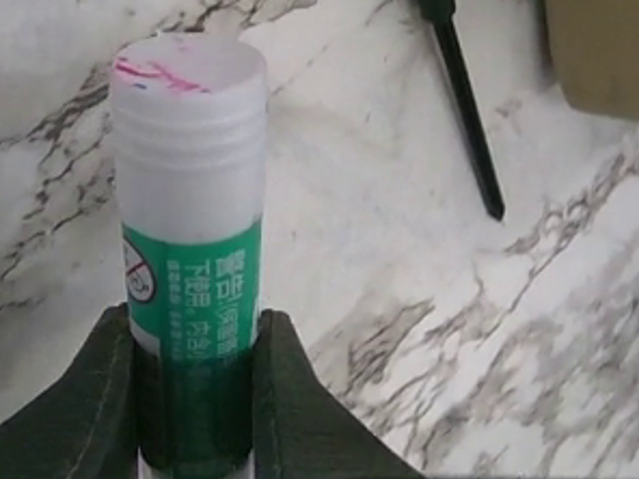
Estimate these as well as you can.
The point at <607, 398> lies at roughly 0.389 m from the camera.
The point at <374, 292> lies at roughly 0.249 m from the camera.
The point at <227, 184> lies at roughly 0.105 m from the camera.
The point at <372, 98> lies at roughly 0.229 m from the camera.
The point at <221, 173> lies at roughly 0.103 m from the camera.
